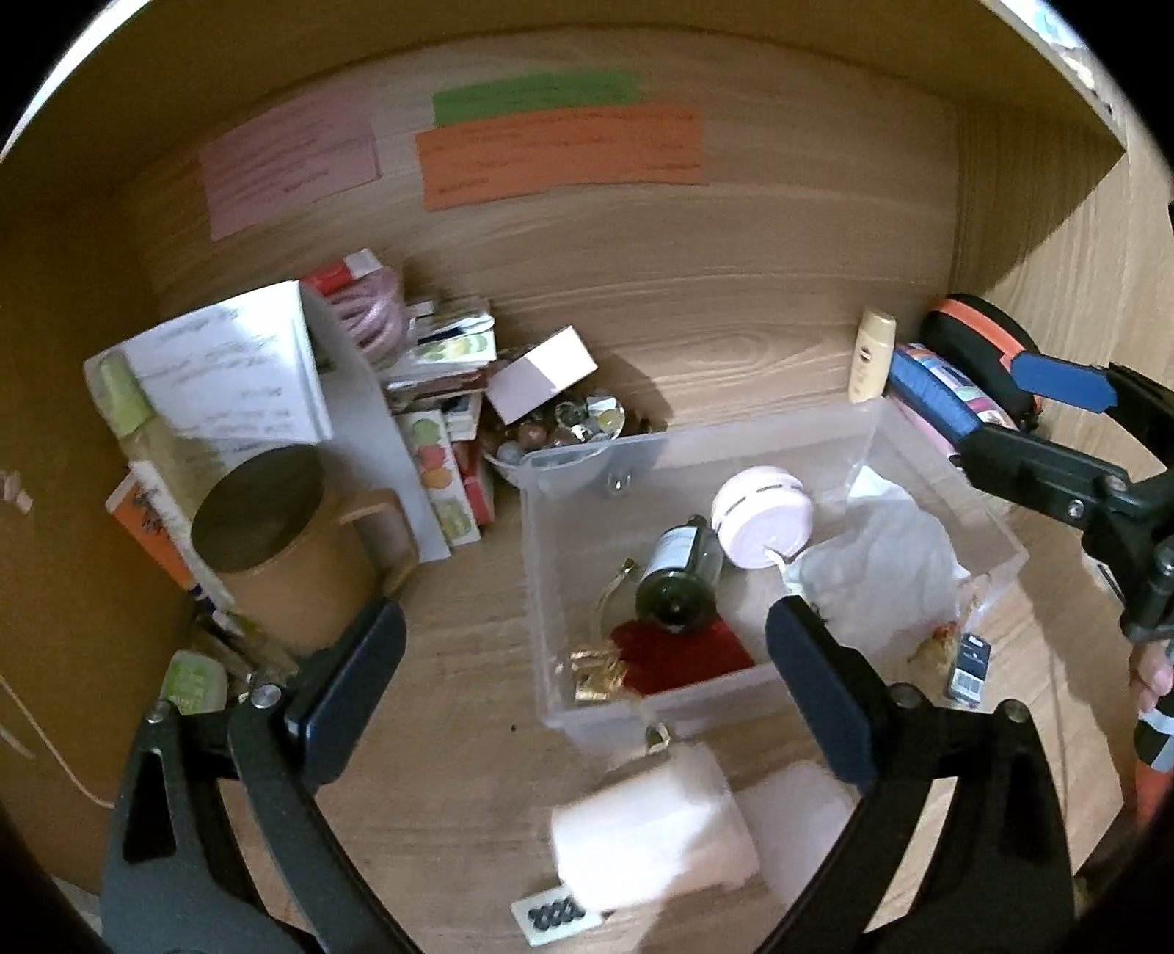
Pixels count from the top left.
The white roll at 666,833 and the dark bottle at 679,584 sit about 11.8 cm from each other.
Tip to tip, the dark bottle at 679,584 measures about 5.8 cm.
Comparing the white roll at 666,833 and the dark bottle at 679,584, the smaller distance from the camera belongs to the white roll.
